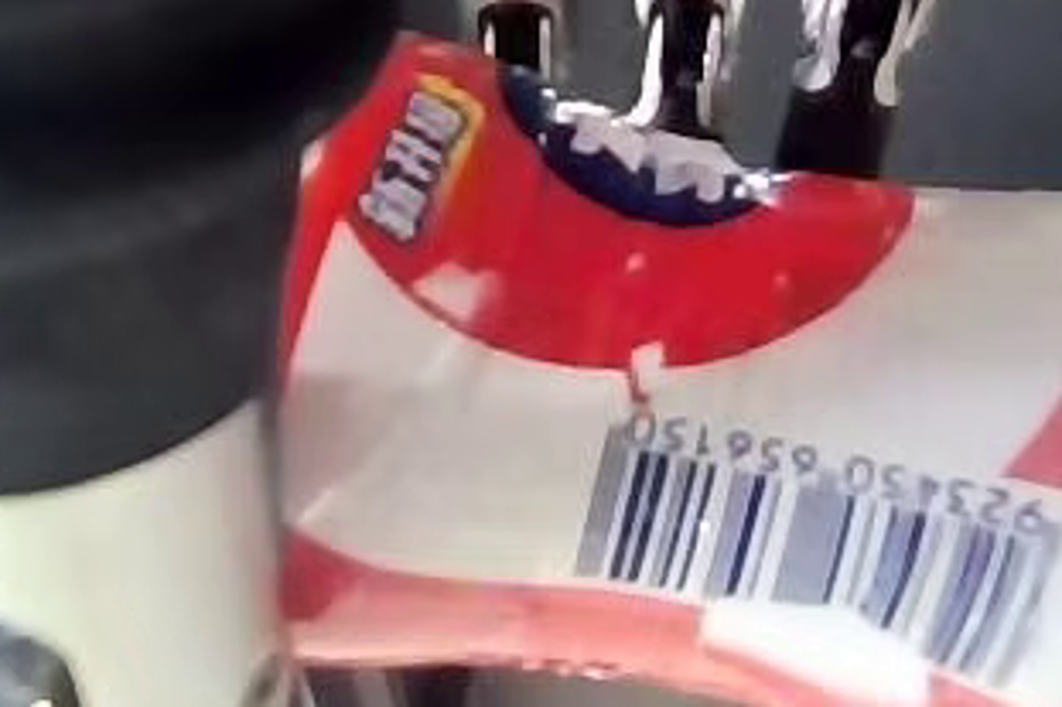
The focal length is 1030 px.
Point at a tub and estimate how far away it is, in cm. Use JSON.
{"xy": [787, 469], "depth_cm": 9.3}
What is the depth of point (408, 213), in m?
0.100
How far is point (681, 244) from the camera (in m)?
0.101
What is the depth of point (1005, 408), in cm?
9.4
